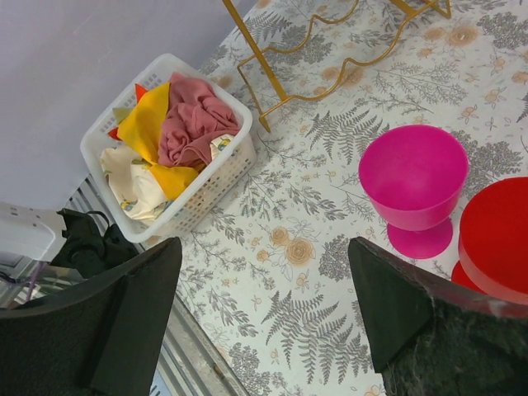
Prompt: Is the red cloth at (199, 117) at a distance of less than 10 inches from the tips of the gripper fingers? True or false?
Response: false

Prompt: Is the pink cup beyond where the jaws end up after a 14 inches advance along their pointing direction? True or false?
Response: false

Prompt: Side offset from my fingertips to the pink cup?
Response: 5.9 inches right

